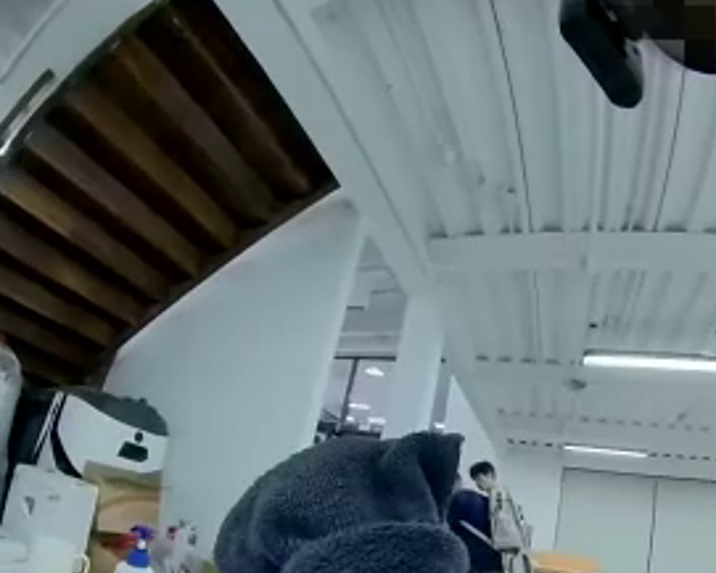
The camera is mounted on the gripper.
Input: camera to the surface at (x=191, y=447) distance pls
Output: 1.8 m
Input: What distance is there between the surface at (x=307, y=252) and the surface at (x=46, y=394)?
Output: 1.5 m
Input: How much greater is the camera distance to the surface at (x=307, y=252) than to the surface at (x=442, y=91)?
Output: 0.4 m
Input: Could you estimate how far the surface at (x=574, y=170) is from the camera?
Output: 1.9 m
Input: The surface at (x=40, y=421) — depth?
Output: 1.5 m
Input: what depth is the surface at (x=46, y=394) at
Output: 1.6 m
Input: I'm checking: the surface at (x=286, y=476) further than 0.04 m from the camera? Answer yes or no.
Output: Yes
